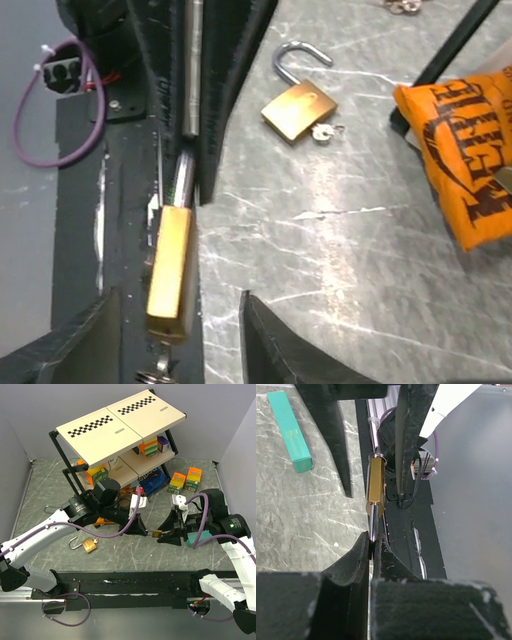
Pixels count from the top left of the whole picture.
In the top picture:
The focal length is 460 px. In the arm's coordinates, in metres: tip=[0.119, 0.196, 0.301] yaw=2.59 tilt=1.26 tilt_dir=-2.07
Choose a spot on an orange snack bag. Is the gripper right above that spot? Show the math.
Orange snack bag: at (489, 147)
Going straight down, the gripper lands at: (177, 306)
Error right in the image: about 0.225 m
Error up in the image: about 0.195 m
Image right, in the arm's axes = (cos(yaw), sin(yaw)) = (cos(2.59), sin(2.59)) = (-0.852, 0.524)
Image up, in the arm's axes = (-sin(yaw), cos(yaw)) = (-0.524, -0.852)
Move = error right * image right + error up * image up = 0.225 * (-0.852, 0.524) + 0.195 * (-0.524, -0.852) = (-0.294, -0.048) m
Target = tip + move = (0.119, 0.196) + (-0.294, -0.048) = (-0.175, 0.148) m
Length of the move = sqrt((-0.294)^2 + (-0.048)^2) = 0.298 m
Lined up (within 0.02 m)? 0.298 >= 0.02, so no
